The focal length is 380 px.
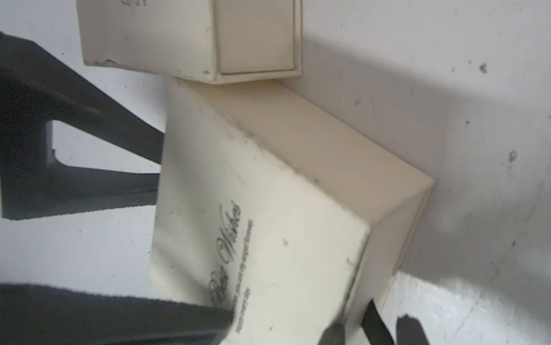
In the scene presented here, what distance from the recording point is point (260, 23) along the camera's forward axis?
11.3 centimetres

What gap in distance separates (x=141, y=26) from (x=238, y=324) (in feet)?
0.30

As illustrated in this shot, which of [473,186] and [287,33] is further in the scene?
[287,33]

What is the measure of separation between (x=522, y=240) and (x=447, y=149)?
0.03 m

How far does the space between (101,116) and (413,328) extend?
116 mm

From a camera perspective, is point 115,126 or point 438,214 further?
point 115,126

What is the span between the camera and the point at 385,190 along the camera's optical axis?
0.09m

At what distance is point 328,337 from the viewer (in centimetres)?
8.8

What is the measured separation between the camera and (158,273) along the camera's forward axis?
150 mm

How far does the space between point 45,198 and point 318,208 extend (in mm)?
115

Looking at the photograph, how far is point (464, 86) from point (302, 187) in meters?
0.05

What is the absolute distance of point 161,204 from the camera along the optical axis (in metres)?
0.14

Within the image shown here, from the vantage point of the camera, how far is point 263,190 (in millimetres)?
102

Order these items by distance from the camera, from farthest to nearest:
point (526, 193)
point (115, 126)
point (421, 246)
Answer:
point (115, 126) > point (421, 246) > point (526, 193)

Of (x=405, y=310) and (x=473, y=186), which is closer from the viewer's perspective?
(x=473, y=186)

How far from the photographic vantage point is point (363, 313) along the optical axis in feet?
0.35

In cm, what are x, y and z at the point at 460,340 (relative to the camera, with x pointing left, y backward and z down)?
(-5.4, -10.9, 4.5)

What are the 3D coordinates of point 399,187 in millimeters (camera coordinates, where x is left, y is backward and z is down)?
(-33, -97, 4)

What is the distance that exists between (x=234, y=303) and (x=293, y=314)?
0.076 feet

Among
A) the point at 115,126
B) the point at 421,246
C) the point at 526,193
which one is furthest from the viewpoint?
the point at 115,126

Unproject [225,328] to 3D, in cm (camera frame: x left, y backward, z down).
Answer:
(1.3, -12.2, 4.2)

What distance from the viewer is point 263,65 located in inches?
4.62

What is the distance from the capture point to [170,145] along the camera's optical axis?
0.13 metres
